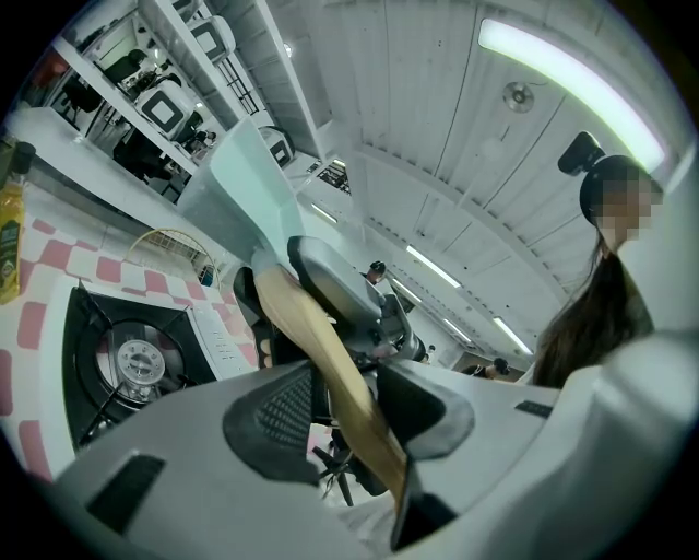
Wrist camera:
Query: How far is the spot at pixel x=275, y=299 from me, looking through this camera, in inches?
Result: 3.2 in.
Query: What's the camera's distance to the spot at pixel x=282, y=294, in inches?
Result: 3.2 in.
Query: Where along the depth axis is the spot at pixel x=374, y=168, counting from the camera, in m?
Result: 2.427 m.
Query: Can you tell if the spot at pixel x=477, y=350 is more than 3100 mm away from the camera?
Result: Yes.
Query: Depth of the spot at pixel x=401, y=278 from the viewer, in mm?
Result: 4762 mm.
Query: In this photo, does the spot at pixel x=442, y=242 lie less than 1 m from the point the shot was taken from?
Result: No.
